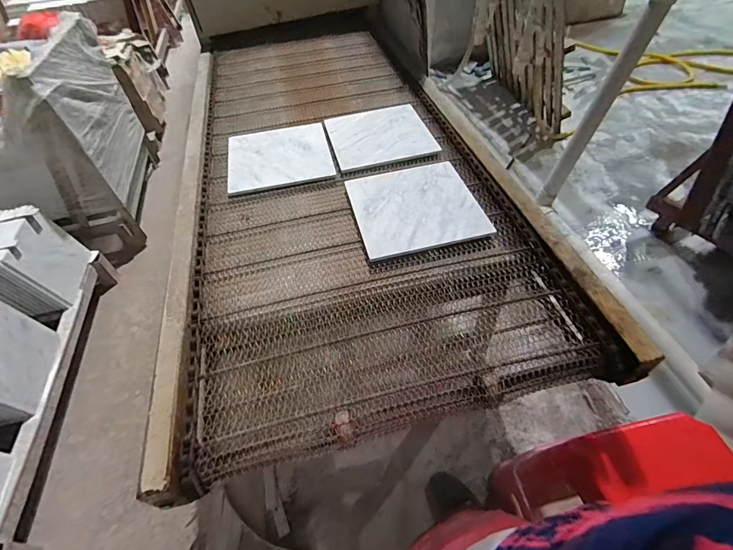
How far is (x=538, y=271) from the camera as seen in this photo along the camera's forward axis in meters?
0.798

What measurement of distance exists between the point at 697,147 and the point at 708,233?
0.912m

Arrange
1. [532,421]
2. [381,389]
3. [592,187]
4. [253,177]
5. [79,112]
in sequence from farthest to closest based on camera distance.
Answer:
[592,187], [79,112], [532,421], [253,177], [381,389]

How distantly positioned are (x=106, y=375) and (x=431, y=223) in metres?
1.409

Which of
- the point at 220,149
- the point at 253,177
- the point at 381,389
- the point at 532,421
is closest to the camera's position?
the point at 381,389

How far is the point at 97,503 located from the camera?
1226 millimetres

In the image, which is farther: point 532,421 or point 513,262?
point 532,421

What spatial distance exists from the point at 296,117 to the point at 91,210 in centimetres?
111.6

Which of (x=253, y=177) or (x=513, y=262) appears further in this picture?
(x=253, y=177)

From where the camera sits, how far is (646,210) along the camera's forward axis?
71.77 inches

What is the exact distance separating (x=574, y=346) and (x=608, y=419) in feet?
2.507

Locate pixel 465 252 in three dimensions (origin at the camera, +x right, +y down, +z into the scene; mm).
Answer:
(224, -51, 853)

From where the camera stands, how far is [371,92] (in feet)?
4.392

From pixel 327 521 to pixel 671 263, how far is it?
5.585 ft

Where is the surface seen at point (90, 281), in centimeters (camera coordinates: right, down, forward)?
(-119.0, 2.7, 161.7)

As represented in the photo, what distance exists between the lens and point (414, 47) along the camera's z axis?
1.437m

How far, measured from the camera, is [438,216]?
90.7 centimetres

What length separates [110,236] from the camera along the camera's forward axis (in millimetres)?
1799

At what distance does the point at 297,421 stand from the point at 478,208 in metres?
0.635

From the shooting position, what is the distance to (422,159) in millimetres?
1096

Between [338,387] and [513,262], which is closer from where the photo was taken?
[338,387]

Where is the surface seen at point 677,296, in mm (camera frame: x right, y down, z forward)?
(1264, 88, 1532)

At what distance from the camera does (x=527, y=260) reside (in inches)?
32.18
